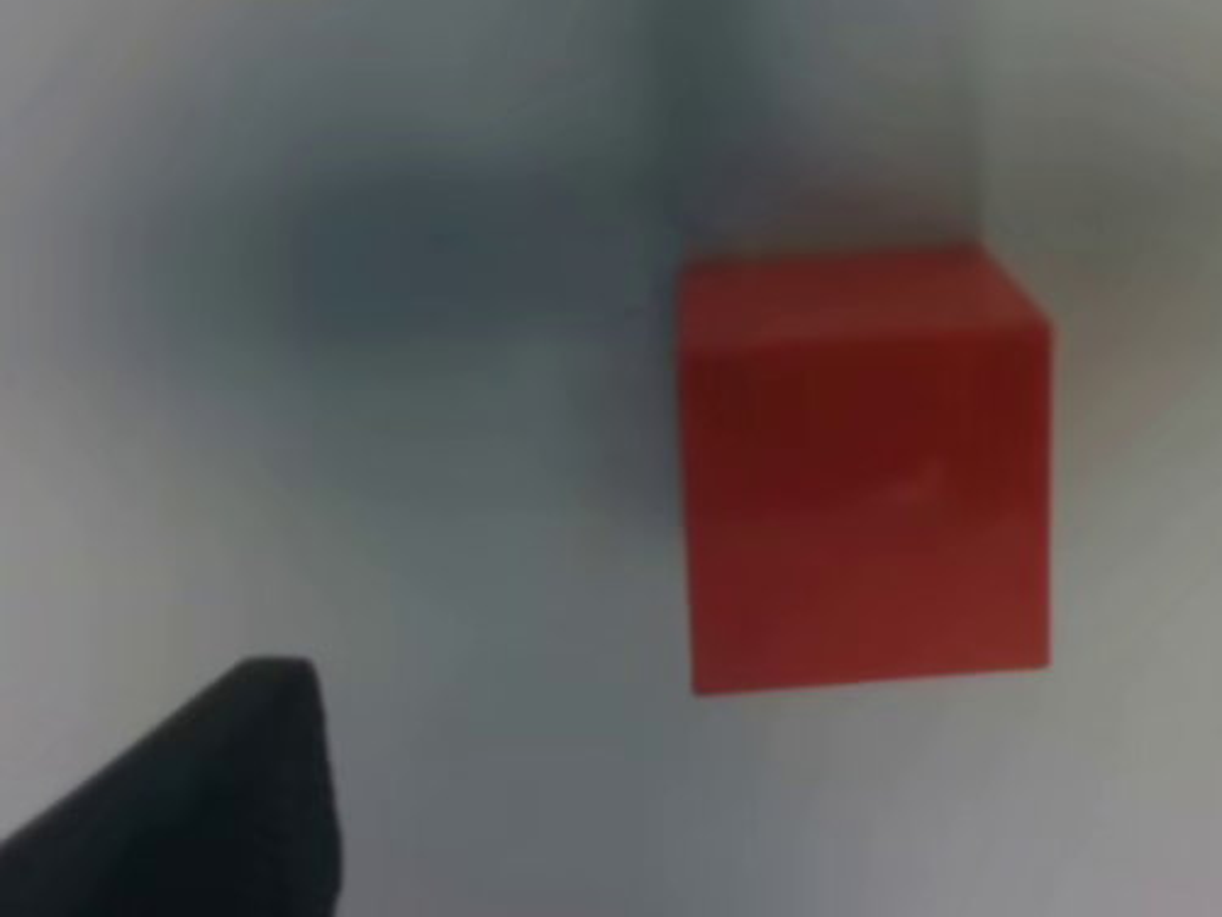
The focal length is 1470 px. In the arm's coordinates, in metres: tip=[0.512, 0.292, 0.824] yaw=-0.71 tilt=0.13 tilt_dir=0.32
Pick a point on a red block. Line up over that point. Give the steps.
Red block: pixel (864, 391)
Where the gripper would land: (802, 535)
Error right in the image ≈ 0.007 m
Error up in the image ≈ 0.015 m
Image right, in the arm's axes = (cos(yaw), sin(yaw)) = (cos(-0.71), sin(-0.71)) = (0.758, -0.652)
Image up, in the arm's axes = (-sin(yaw), cos(yaw)) = (0.652, 0.758)
Move = error right × image right + error up × image up = 0.007 × (0.758, -0.652) + 0.015 × (0.652, 0.758) = (0.015, 0.007) m
Goal = tip + move = (0.512, 0.292) + (0.015, 0.007) = (0.527, 0.299) m
Distance to move = √(0.015² + 0.007²) = 0.017 m
Lined up to begin with (within 0.02 m)? 0.017 < 0.02, so yes
